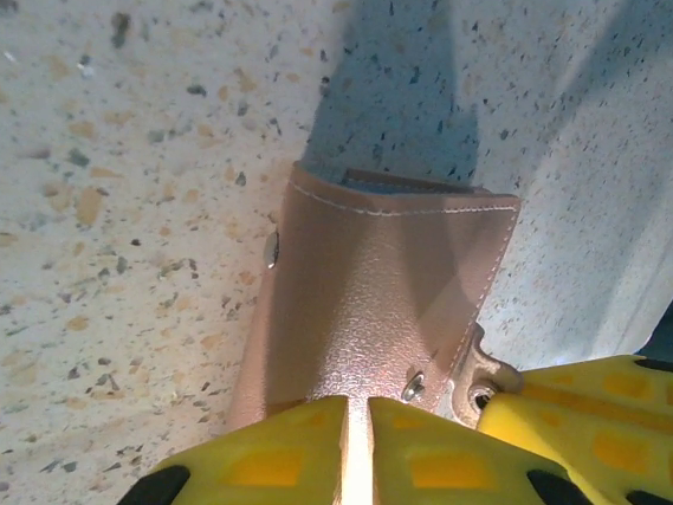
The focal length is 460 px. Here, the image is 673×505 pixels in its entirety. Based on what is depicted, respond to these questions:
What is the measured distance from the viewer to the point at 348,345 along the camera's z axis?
87mm

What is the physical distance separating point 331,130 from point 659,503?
89 millimetres

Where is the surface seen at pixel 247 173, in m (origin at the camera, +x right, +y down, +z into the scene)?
(-0.016, -0.014, 0.082)

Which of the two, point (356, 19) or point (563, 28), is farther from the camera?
point (563, 28)

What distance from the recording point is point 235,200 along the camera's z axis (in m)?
0.08

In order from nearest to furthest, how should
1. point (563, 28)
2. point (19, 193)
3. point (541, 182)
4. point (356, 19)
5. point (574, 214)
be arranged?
point (19, 193), point (356, 19), point (563, 28), point (541, 182), point (574, 214)

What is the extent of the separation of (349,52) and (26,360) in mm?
74

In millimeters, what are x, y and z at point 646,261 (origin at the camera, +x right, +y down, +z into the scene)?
(238, 7, 344)

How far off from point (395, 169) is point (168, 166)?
0.05 meters

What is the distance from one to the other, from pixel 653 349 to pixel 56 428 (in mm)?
717

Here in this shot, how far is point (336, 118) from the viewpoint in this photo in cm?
8.9

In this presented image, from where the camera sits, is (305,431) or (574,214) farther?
(574,214)

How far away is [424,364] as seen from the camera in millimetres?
115

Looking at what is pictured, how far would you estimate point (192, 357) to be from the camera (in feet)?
0.30

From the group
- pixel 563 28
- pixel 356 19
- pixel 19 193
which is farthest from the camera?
pixel 563 28

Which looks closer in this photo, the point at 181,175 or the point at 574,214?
the point at 181,175

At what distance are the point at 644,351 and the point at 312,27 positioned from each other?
69.9 centimetres

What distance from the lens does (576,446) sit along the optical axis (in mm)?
92

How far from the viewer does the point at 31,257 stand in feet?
0.21

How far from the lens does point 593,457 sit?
89 millimetres

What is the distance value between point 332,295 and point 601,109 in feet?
0.47

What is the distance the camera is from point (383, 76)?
0.09m

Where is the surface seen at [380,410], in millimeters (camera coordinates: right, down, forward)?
(8, 28, 80)
